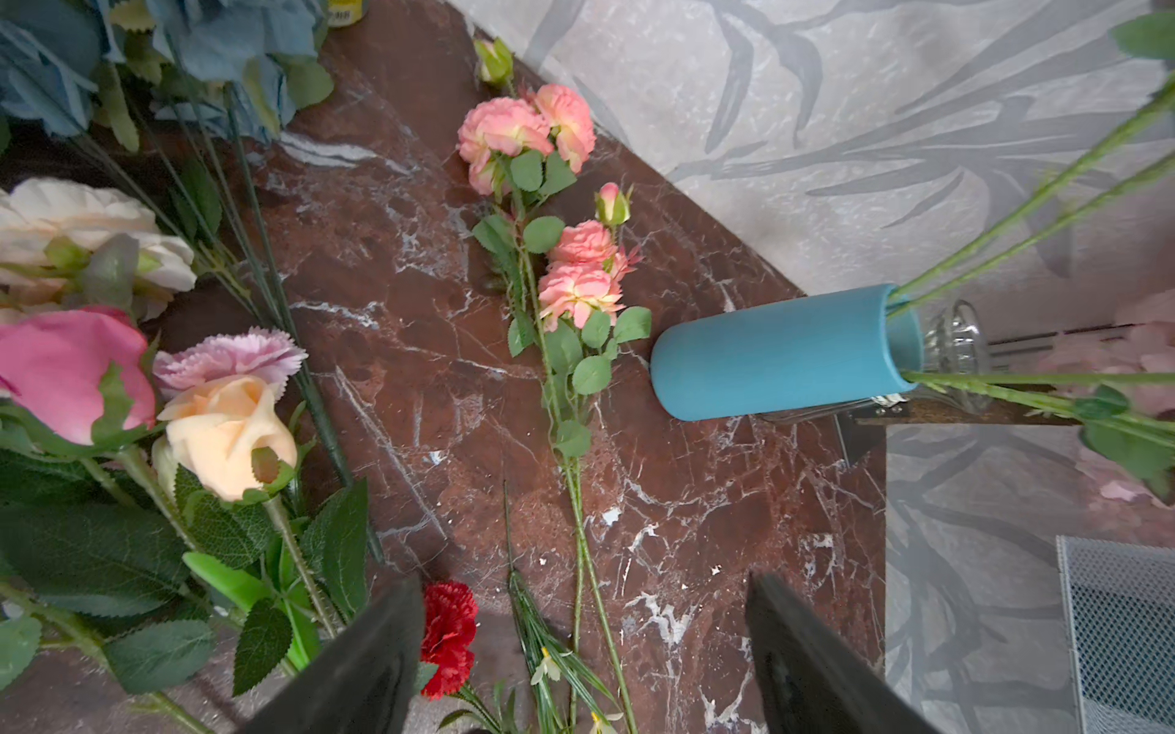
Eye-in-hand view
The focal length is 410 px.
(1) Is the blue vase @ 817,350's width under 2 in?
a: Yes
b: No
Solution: b
